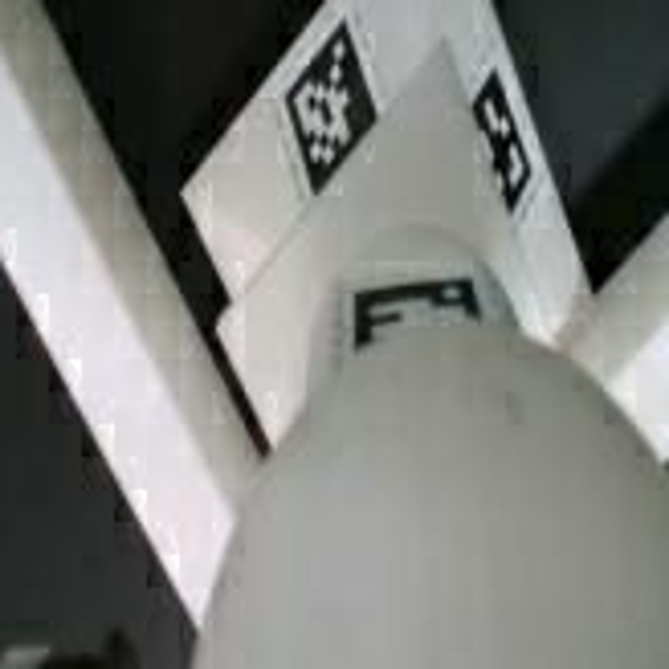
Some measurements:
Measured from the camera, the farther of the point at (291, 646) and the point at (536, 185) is the point at (536, 185).
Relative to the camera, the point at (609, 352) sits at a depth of 0.173 m.
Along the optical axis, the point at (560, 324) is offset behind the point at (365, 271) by 0.063 m.
